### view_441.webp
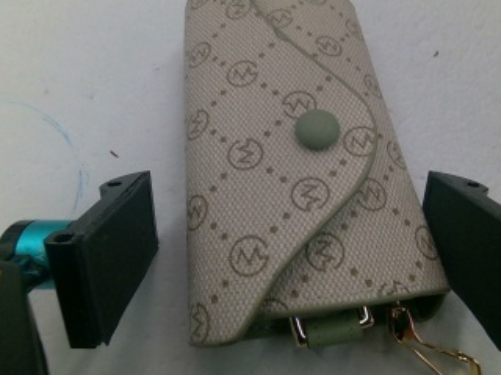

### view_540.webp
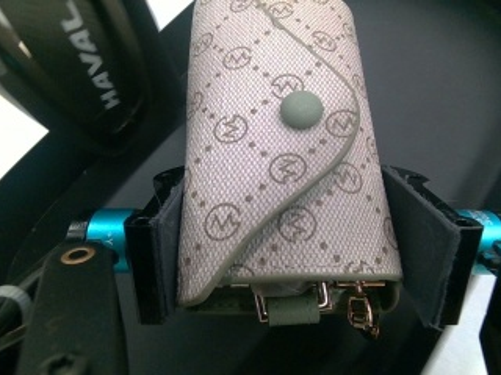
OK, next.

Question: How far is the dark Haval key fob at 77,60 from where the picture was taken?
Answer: 0.105 m

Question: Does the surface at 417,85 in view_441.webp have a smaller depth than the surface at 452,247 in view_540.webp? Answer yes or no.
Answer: no

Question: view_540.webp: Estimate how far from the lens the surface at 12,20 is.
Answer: 0.087 m

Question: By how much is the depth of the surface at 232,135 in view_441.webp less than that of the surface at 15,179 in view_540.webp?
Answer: 0.039 m

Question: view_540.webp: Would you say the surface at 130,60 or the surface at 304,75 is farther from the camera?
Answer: the surface at 130,60

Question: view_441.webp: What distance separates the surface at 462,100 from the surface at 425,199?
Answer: 0.071 m

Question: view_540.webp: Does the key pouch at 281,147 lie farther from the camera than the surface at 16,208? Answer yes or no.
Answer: no

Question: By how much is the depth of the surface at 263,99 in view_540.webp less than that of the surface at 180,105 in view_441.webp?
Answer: 0.047 m

